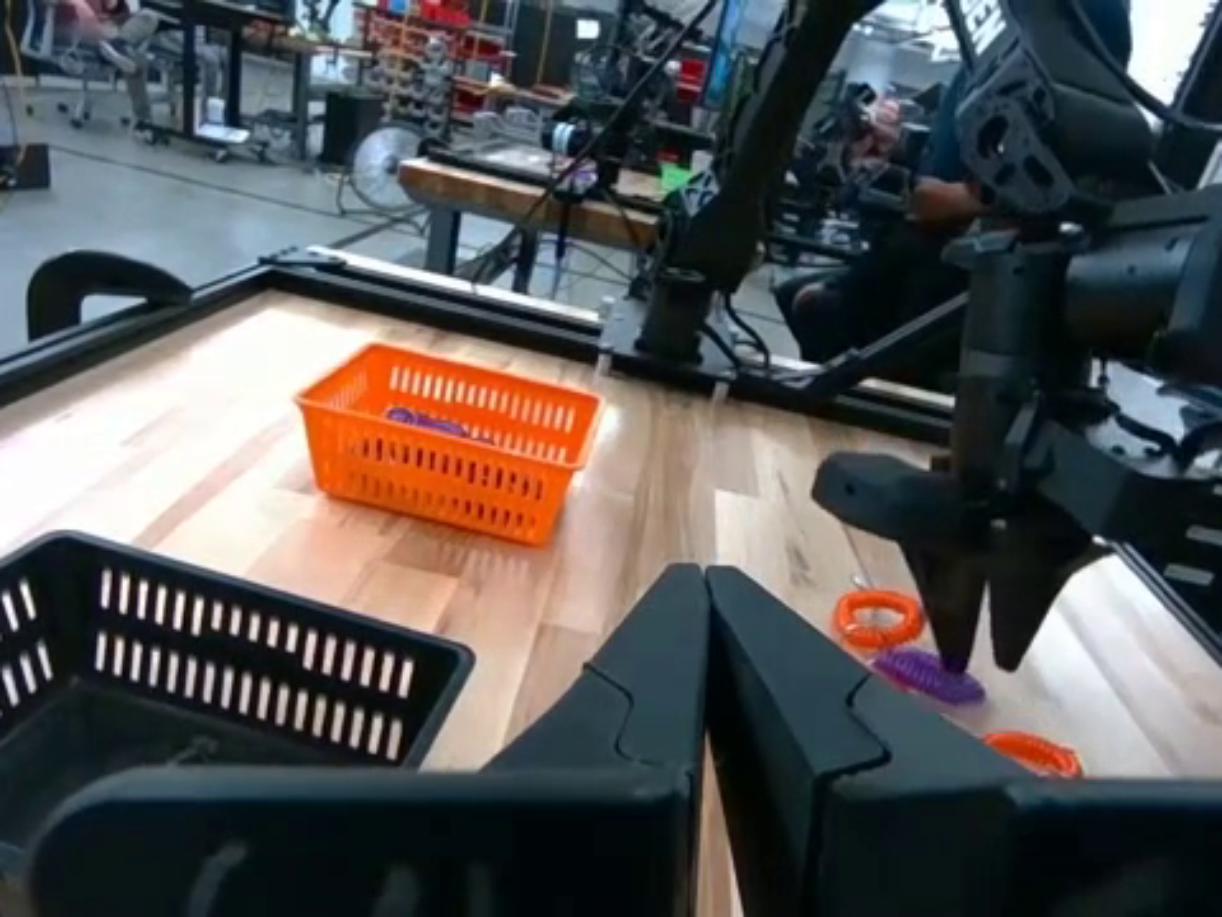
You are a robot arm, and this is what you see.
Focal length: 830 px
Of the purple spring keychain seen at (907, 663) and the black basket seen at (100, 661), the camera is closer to the black basket.
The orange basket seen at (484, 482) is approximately 143 millimeters in width.
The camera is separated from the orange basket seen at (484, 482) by 430 millimeters.
